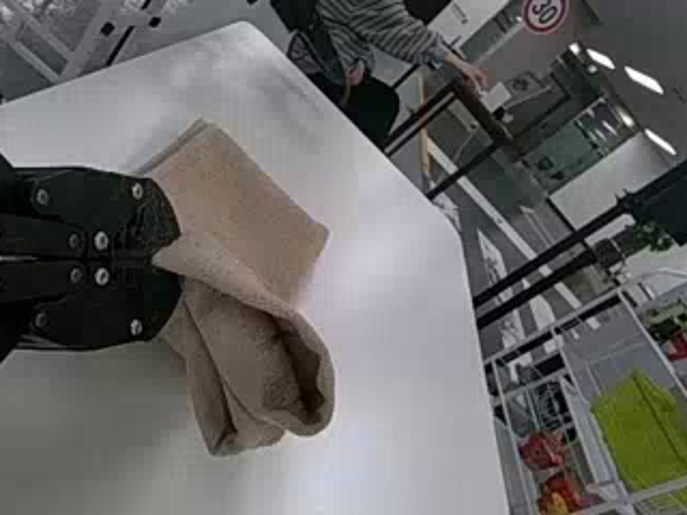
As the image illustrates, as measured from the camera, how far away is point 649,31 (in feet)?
18.665

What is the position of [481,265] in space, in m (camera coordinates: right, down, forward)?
(1.190, 0.065, 4.026)

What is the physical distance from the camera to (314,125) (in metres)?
0.755

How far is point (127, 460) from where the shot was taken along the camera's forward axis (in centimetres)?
24.6

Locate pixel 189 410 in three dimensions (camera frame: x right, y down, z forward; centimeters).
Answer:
(-9.7, 9.7, 29.4)

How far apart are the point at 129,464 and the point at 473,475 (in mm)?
367

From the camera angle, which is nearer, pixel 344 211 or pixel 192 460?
pixel 192 460

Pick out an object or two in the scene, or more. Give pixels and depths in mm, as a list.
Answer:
- towel (247, 226): 429 mm

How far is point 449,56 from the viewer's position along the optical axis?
185.9 cm

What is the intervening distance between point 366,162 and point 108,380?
64.3cm

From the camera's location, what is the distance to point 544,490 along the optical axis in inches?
58.77

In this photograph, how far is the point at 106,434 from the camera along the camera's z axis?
0.798 feet

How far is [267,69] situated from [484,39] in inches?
282.29

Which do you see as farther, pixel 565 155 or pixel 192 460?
pixel 565 155

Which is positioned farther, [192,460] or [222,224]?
[222,224]

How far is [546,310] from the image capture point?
4.837 metres

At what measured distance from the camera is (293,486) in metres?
0.317

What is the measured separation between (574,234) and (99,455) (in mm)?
2193
